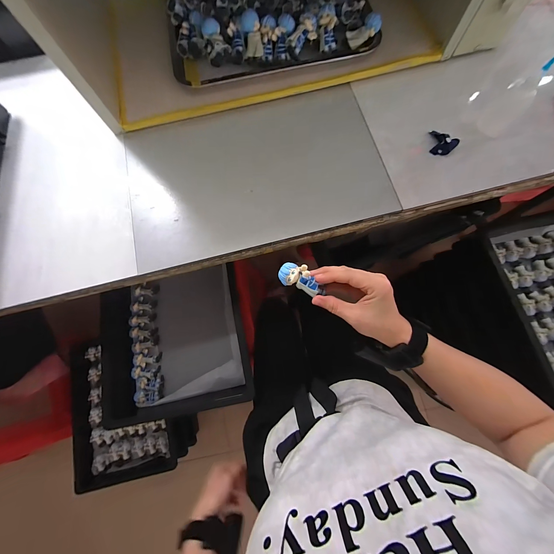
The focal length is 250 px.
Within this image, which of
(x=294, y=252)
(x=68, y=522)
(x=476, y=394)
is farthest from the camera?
(x=68, y=522)

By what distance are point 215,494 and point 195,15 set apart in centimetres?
77.5

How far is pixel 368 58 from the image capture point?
41.9 cm

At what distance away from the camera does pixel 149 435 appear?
2.627 ft

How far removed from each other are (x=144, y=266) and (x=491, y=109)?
568mm

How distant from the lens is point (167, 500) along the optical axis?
138.5 centimetres

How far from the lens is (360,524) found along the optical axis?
0.197 metres

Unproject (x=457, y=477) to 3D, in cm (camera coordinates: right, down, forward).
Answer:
(14.6, 16.2, 19.9)

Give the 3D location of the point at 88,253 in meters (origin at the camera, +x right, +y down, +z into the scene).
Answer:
(-0.284, -0.036, 0.371)

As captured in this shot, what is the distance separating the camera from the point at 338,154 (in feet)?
1.303

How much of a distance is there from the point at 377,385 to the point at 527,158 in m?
0.436

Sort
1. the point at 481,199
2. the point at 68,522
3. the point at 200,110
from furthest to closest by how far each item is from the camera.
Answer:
the point at 68,522 > the point at 200,110 > the point at 481,199

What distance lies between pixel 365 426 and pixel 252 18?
601 mm

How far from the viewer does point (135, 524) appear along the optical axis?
129.8cm

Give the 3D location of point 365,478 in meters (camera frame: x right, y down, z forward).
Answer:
(0.081, 0.185, 0.225)

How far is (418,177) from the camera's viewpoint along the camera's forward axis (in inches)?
14.77

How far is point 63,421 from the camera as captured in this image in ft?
2.996

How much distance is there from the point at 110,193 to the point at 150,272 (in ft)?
0.507

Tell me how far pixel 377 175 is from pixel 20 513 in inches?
77.78

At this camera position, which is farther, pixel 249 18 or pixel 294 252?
pixel 294 252

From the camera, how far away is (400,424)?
10.73 inches

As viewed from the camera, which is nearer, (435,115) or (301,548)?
(301,548)

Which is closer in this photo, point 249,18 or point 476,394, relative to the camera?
point 476,394
